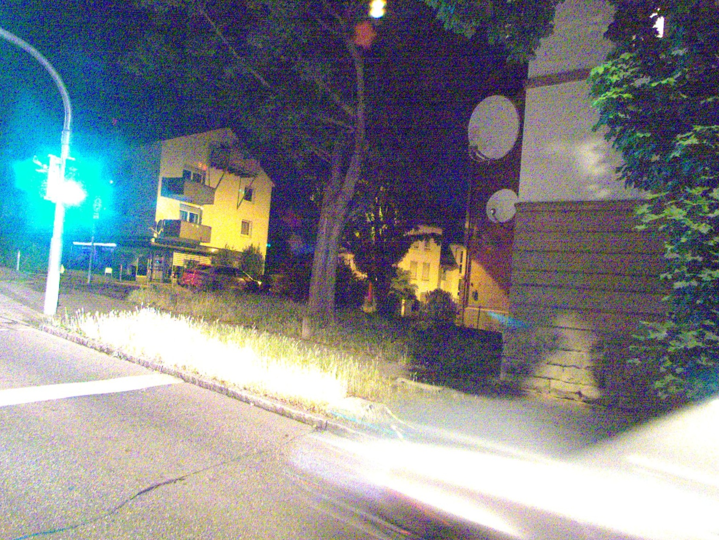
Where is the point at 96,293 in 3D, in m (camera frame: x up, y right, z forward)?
(-0.71, -8.24, 13.75)

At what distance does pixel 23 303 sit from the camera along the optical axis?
10.4 meters

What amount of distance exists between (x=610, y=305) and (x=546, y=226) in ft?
4.88

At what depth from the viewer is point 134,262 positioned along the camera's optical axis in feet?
99.3

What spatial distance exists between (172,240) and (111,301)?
19124mm

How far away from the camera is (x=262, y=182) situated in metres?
37.5

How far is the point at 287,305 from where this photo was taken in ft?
45.9

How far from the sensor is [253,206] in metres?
36.7

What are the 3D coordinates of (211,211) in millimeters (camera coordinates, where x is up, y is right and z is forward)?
(4199, -11042, 32951)

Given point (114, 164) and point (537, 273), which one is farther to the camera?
point (114, 164)

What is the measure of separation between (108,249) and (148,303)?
22.9m

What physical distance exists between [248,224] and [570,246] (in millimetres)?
32674

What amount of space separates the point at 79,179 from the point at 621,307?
33.8 feet

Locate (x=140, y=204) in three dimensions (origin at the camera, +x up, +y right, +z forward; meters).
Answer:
(4.23, -14.83, 29.99)

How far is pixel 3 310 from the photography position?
30.3 feet

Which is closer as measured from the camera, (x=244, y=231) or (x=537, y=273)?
(x=537, y=273)

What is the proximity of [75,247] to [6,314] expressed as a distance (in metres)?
29.5

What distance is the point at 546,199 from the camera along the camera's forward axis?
7250 mm

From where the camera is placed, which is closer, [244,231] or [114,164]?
[114,164]

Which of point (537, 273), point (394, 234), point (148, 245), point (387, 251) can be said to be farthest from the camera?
point (148, 245)

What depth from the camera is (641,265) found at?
648 cm

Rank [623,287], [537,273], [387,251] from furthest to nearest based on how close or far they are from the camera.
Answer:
[387,251]
[537,273]
[623,287]

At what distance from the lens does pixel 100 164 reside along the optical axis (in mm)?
33187
